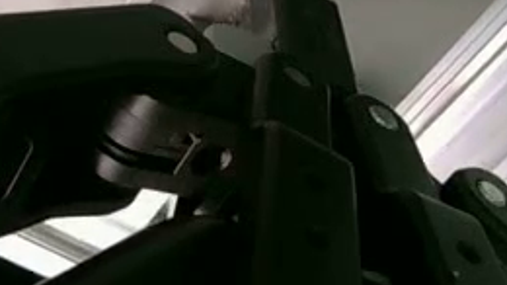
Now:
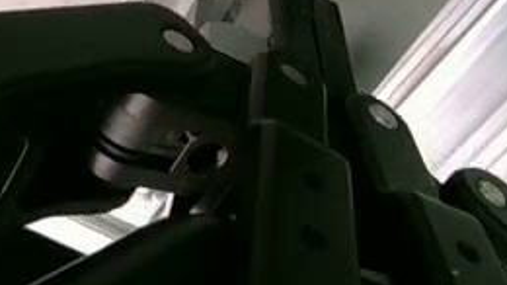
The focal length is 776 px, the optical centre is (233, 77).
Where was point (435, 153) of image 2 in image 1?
hidden
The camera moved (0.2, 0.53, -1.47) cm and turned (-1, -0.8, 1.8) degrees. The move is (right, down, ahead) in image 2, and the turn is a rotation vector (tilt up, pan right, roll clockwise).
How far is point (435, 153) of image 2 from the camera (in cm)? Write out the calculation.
In image 1: hidden, so can't triangulate
Estimated depth ≈ 24.4 cm
